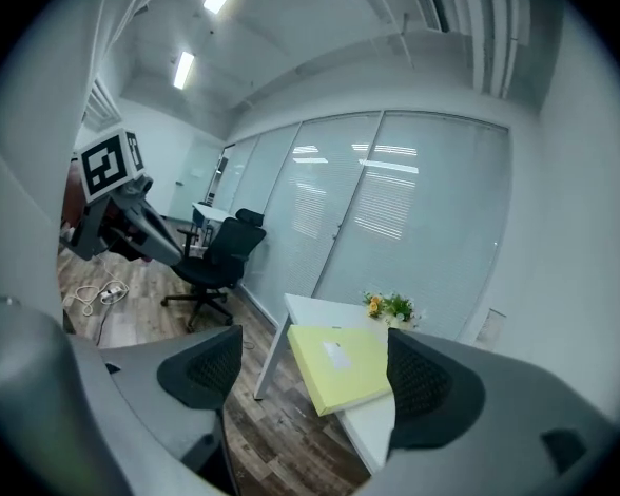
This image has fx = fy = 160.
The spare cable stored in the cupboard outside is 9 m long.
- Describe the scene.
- This is an indoor office-like room with a wood-look floor, pale walls and a row of glass panels with blinds. A white table and an office chair stand in front of the glass. Gripper fingers frame the bottom of the view, and another device carrying a black-and-white marker cube is on the left.
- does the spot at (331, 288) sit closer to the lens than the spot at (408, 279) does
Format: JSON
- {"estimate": false}
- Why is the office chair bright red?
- It isn't red; it's black.
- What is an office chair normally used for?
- Sitting at a desk.
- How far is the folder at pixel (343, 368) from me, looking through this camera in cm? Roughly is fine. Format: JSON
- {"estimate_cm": 32}
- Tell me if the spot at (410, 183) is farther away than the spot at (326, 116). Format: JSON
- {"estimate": false}
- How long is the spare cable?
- 9 m
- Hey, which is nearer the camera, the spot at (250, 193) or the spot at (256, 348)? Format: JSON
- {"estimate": "spot at (256, 348)"}
